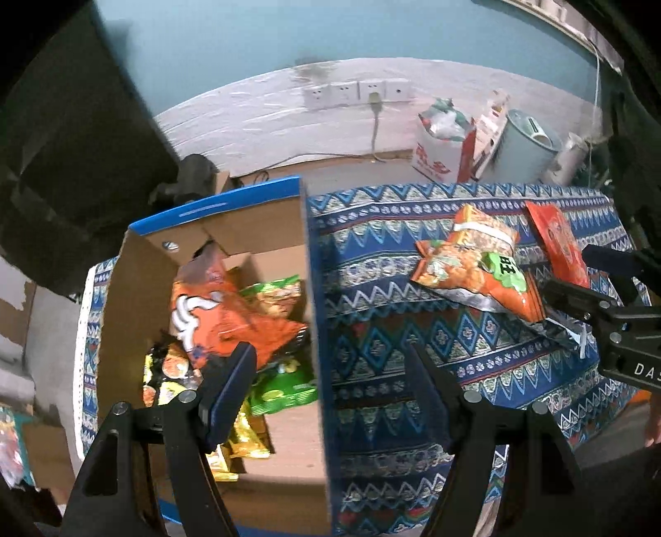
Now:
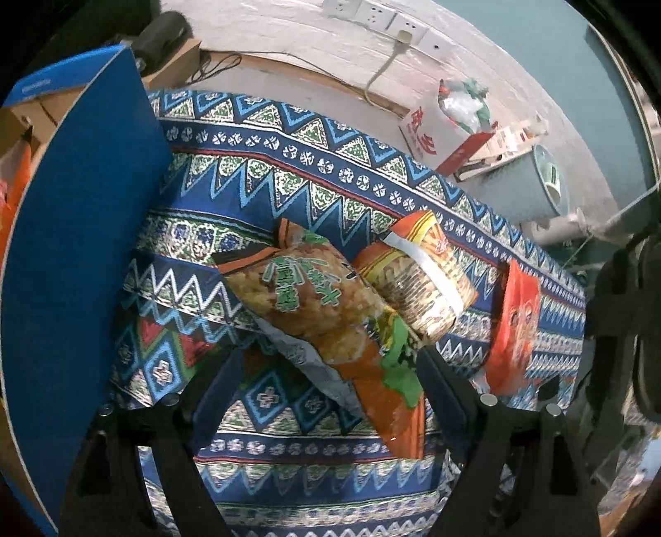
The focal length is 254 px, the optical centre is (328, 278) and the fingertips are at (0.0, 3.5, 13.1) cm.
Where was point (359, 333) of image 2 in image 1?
[477, 270]
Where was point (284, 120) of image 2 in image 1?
[371, 195]
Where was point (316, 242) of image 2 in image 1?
[438, 245]
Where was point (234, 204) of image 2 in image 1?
[377, 244]
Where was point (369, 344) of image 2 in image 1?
[484, 272]
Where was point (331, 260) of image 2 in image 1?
[448, 249]
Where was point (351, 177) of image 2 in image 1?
[420, 209]
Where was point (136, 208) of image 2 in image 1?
[316, 271]
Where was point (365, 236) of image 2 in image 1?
[444, 234]
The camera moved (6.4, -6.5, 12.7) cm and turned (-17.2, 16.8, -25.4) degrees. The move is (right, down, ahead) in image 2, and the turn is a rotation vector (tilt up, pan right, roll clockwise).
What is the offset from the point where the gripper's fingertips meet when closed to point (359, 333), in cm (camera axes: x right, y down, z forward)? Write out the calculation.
In image 1: (477, 270)
Lens distortion: too large to triangulate
Depth by eye ≈ 13.0 cm
Right of the camera = (x - centre x) · depth / focal length = (359 - 328) · 13.0 / 254 = 1.6 cm
Down from the camera = (y - centre y) · depth / focal length = (333 - 278) · 13.0 / 254 = 2.8 cm
From the fingertips = (right, down, depth) - fingertips = (1.6, 2.8, 13.0) - (0.0, 3.5, 13.1) = (1.6, -0.7, -0.1) cm
Would closing now pinch that exact spot? yes
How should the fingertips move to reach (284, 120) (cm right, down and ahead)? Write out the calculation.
In image 1: (371, 195)
Lens distortion: too large to triangulate
Depth by eye ≈ 15.9 cm
Right of the camera ≈ -3.3 cm
Down from the camera ≈ -11.6 cm
From the fingertips = (right, down, depth) - fingertips = (-3.3, -11.6, 15.9) - (0.0, 3.5, 13.1) = (-3.3, -15.1, 2.8) cm
Would closing now pinch that exact spot? no
